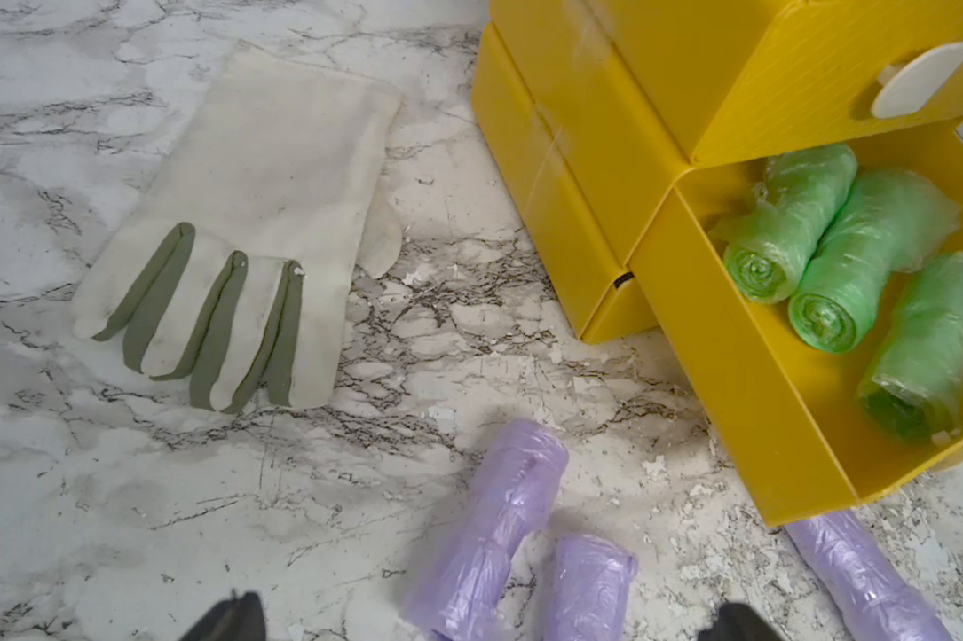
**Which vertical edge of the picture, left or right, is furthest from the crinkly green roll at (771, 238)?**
Left

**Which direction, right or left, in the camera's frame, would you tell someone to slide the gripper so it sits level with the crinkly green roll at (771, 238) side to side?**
Right

